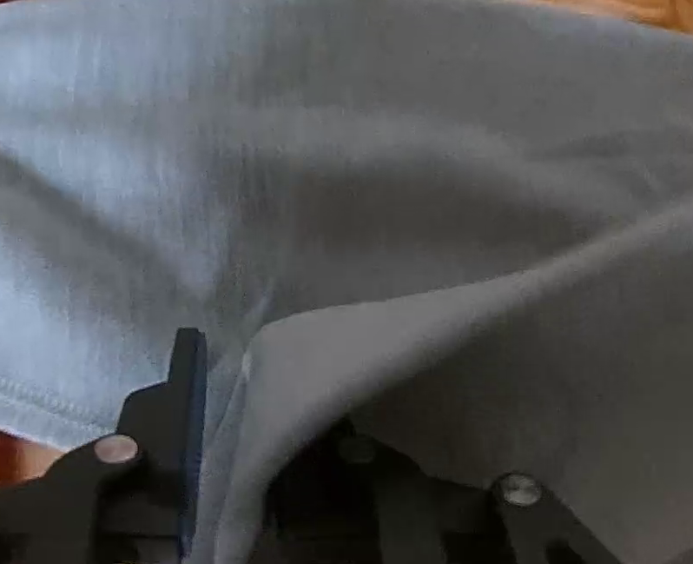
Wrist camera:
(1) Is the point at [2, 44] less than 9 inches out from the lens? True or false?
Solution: true
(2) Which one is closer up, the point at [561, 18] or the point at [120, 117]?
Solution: point at [120, 117]
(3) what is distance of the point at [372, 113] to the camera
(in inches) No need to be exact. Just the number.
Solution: 7
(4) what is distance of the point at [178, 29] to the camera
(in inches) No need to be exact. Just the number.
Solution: 6
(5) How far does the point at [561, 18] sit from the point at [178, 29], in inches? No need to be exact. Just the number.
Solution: 7
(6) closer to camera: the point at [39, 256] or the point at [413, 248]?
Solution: point at [39, 256]
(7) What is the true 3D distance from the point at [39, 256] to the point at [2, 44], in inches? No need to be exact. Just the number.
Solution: 3
